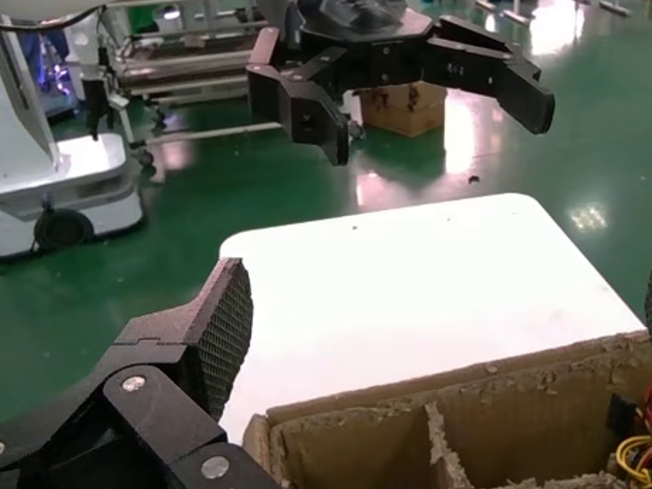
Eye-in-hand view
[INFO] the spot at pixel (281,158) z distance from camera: 3.05 m.
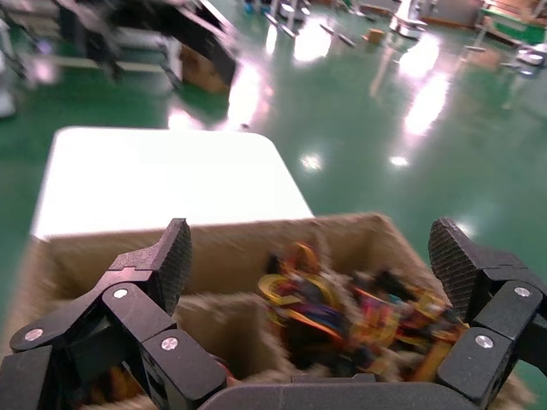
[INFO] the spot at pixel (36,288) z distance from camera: 0.32 m.
